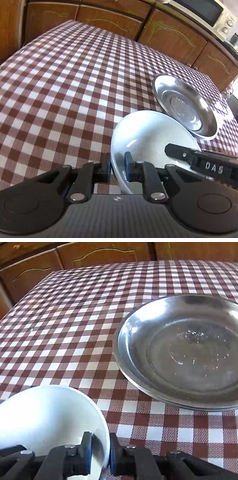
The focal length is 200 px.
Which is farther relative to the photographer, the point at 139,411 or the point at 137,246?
the point at 137,246

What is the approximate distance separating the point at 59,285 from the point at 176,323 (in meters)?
0.404

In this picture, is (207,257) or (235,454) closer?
(235,454)

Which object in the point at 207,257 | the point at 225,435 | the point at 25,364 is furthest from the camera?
the point at 207,257

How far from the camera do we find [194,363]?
9.23 inches

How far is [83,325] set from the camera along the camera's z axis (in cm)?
35.4

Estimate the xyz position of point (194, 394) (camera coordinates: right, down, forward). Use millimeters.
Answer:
(81, 33, 201)

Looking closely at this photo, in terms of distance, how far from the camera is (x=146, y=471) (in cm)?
7.1

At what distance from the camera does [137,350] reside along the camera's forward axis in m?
0.258

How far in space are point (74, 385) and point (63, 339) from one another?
0.115 metres

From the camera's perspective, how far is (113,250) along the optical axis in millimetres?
708

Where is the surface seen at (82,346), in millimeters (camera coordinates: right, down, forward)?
(-58, -23, 311)

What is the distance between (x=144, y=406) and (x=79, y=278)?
47.1 cm

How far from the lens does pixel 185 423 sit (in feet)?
0.615

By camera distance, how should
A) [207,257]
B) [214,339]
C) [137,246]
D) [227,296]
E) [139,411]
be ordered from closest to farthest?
1. [139,411]
2. [214,339]
3. [227,296]
4. [207,257]
5. [137,246]

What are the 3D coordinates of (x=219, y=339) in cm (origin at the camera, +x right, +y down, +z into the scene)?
(14.0, -3.3, 25.4)

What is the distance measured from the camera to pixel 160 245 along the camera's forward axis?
2.120ft

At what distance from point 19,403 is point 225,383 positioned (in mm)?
213

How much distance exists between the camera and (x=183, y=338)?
0.272 meters

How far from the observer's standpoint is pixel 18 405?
0.158 metres

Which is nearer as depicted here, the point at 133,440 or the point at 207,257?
the point at 133,440

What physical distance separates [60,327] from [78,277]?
26.6cm

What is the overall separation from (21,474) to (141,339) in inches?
9.25
